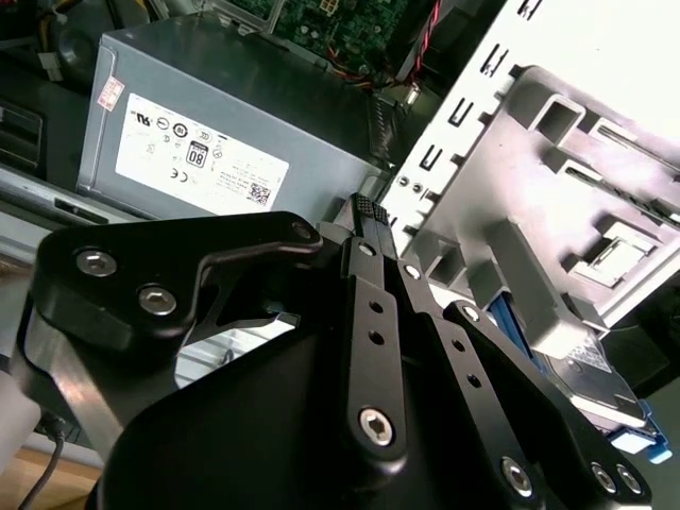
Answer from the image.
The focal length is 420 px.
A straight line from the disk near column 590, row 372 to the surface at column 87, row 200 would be 0.373 metres long.
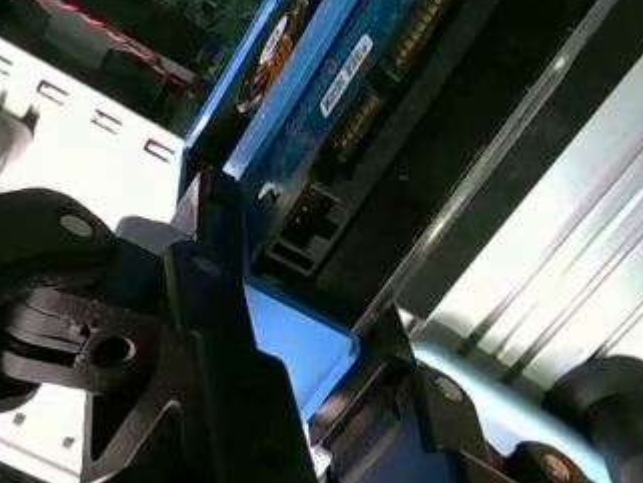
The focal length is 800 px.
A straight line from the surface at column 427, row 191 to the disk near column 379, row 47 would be 0.025 metres long.
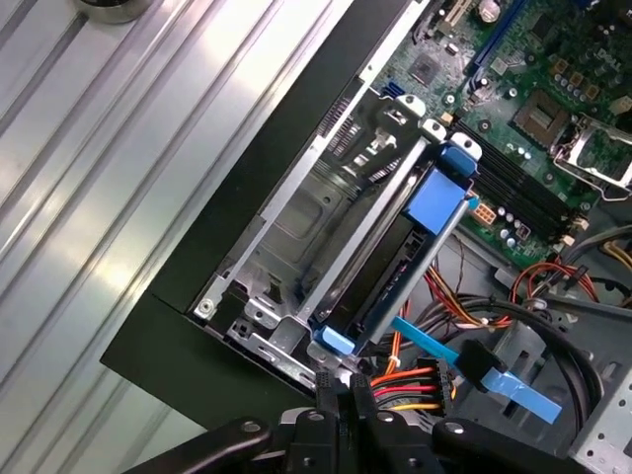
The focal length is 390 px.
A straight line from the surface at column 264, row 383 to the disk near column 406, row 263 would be 0.089 metres long.
